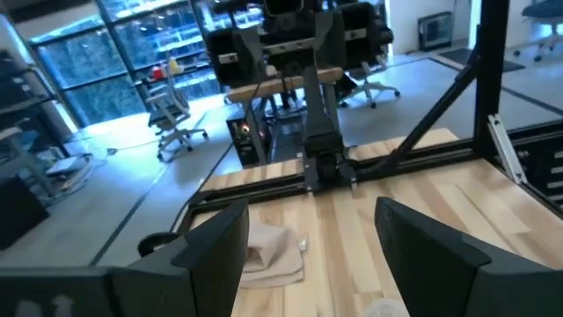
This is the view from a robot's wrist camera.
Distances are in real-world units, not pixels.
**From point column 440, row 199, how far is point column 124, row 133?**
5.17 m

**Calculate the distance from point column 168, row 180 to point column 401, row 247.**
3.29 m

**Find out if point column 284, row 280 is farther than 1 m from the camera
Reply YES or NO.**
NO

